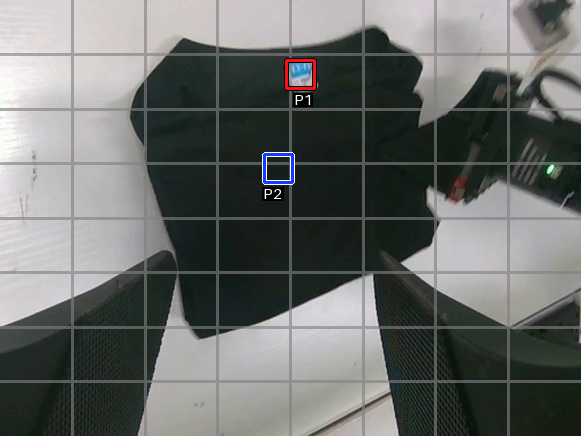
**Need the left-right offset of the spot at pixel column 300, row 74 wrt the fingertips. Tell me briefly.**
13 mm to the right.

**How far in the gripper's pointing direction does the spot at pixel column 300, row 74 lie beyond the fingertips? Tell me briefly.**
Roughly 230 mm ahead of the tips.

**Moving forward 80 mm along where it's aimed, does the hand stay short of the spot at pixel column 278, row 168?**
yep

